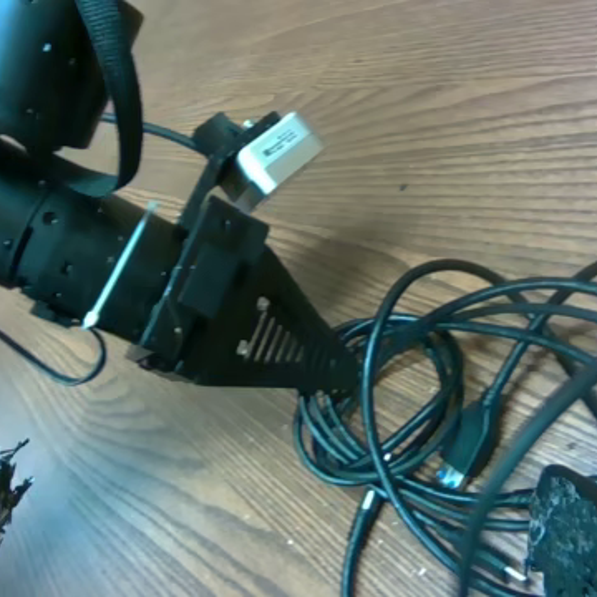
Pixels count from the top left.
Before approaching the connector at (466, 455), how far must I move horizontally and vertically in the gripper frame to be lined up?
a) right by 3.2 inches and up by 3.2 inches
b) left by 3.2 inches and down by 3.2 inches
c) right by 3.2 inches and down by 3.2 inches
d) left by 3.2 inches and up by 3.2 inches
c) right by 3.2 inches and down by 3.2 inches
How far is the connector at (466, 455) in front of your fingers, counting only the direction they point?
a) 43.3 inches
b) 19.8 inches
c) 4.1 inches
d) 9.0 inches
c) 4.1 inches
